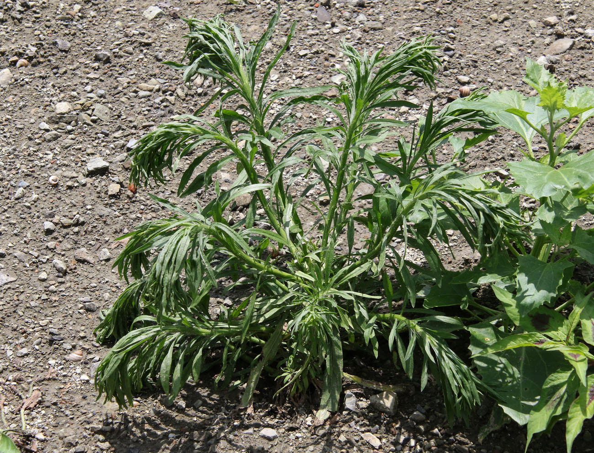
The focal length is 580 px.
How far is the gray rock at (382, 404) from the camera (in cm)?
227.7
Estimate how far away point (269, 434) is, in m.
2.229
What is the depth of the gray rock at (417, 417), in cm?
225.4
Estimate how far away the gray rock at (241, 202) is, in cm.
318.8
